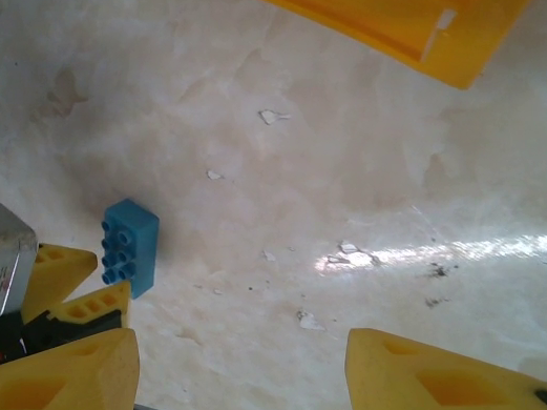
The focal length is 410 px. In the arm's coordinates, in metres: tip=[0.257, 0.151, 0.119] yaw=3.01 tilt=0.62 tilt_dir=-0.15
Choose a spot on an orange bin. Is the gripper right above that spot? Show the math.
Orange bin: pixel (436, 1)
Spot straight below the gripper: (391, 186)
Gap right in the image ≈ 0.015 m
Gap up in the image ≈ 0.072 m
Image right, in the arm's axes = (cos(yaw), sin(yaw)) = (cos(3.01), sin(3.01)) = (-0.991, 0.131)
Image up, in the arm's axes = (-sin(yaw), cos(yaw)) = (-0.131, -0.991)
Move = gap right × image right + gap up × image up = 0.015 × (-0.991, 0.131) + 0.072 × (-0.131, -0.991) = (-0.024, -0.069) m
Target = tip + move = (0.257, 0.151) + (-0.024, -0.069) = (0.233, 0.082) m
Length of the move = √((-0.024)² + (-0.069)²) = 0.073 m
Lined up (within 0.02 m)? 0.073 ≥ 0.02, so no
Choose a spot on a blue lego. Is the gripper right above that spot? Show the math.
Blue lego: pixel (130, 227)
Spot straight below the gripper: (391, 186)
Gap right in the image ≈ -0.146 m
Gap up in the image ≈ -0.057 m
Image right, in the arm's axes = (cos(yaw), sin(yaw)) = (cos(3.01), sin(3.01)) = (-0.991, 0.131)
Image up, in the arm's axes = (-sin(yaw), cos(yaw)) = (-0.131, -0.991)
Move = gap right × image right + gap up × image up = -0.146 × (-0.991, 0.131) + (-0.057) × (-0.131, -0.991) = (0.152, 0.037) m
Target = tip + move = (0.257, 0.151) + (0.152, 0.037) = (0.409, 0.188) m
Length of the move = √(0.152² + 0.037²) = 0.156 m
Lined up (within 0.02 m)? 0.156 ≥ 0.02, so no
